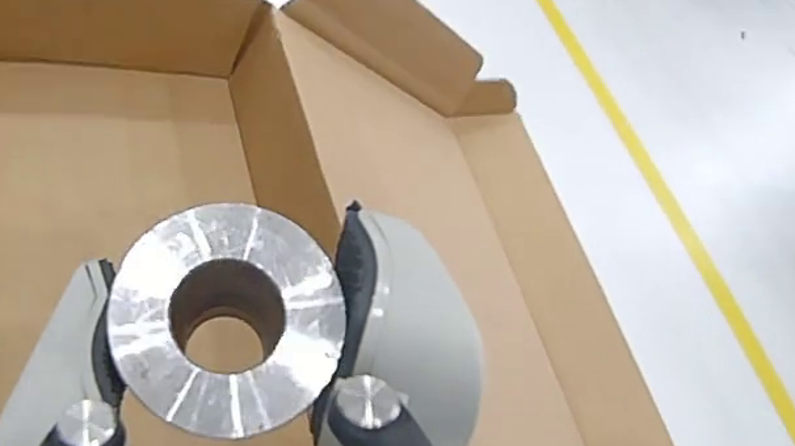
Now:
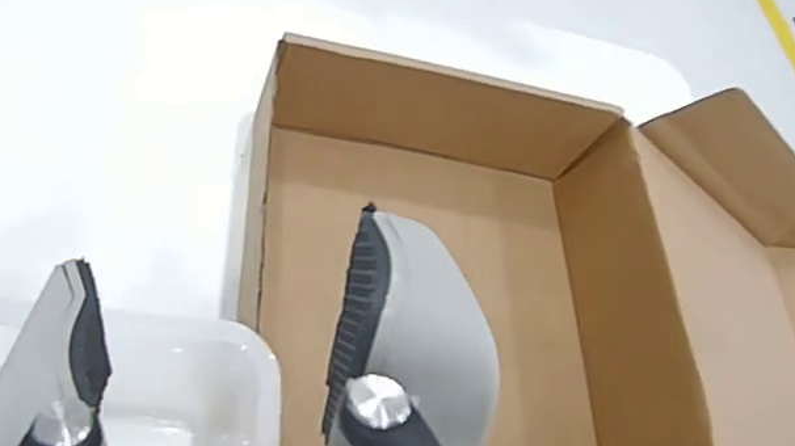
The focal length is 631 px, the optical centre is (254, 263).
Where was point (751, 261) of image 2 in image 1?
[426, 130]
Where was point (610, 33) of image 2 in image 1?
out of view
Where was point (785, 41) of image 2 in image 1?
out of view
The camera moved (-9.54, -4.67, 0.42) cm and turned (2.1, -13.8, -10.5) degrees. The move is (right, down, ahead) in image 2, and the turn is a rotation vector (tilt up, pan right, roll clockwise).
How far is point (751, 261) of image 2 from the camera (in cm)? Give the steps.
Match in image 1: (426, 130)
Lens distortion: too large to triangulate
Depth by eye ≈ 41.6 cm
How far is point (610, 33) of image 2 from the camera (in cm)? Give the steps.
Match in image 1: out of view, so can't triangulate
Depth by eye ≈ 156.6 cm
